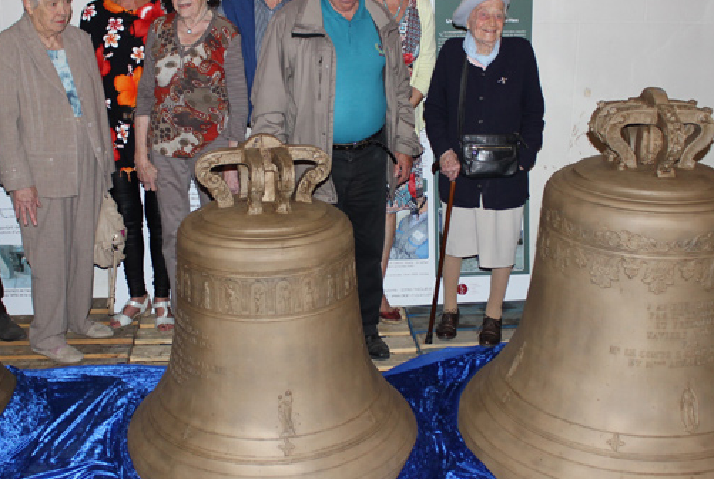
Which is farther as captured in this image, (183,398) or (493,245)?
(493,245)

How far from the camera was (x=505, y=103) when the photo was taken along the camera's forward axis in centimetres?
446

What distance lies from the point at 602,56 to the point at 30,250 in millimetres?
3744

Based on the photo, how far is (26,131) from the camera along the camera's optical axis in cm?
408

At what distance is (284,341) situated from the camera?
284 cm

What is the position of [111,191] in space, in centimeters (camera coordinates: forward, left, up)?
(476, 143, 28)

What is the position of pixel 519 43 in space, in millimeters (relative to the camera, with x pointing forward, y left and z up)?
(4455, -867, 1049)

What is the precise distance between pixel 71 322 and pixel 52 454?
1334 mm

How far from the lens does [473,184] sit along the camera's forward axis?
15.0 feet

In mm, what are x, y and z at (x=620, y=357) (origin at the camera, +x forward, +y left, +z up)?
(2970, -924, -412)

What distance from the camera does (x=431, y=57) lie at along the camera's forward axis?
15.7ft

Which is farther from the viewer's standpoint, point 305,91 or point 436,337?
point 436,337

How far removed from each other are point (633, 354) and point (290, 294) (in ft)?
4.00

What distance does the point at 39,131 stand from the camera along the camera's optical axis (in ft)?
13.4

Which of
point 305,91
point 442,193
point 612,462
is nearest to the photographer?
point 612,462

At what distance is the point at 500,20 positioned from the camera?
4.38 metres

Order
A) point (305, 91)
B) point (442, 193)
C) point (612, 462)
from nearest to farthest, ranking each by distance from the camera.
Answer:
point (612, 462) → point (305, 91) → point (442, 193)

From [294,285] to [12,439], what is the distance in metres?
1.65

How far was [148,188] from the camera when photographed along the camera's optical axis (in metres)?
4.51

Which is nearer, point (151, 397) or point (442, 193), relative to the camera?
point (151, 397)

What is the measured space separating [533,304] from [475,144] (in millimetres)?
1423

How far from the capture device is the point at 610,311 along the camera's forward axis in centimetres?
294

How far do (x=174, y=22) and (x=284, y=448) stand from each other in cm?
236
